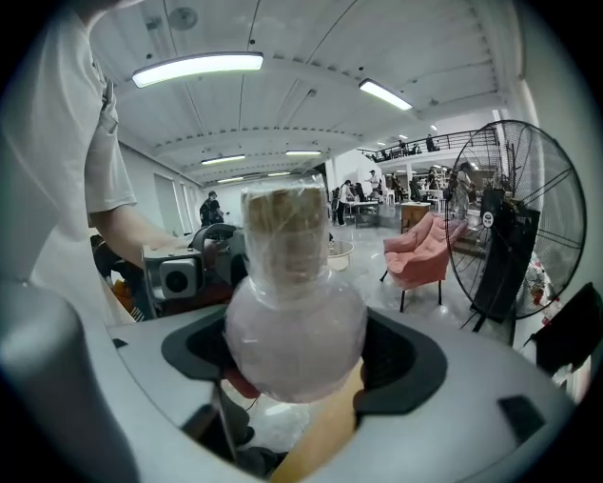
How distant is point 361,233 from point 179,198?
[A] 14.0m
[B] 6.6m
[B]
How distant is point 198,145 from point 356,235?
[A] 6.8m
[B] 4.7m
[B]
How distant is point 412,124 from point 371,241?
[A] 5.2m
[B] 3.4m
[B]
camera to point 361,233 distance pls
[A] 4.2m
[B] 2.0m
[A]
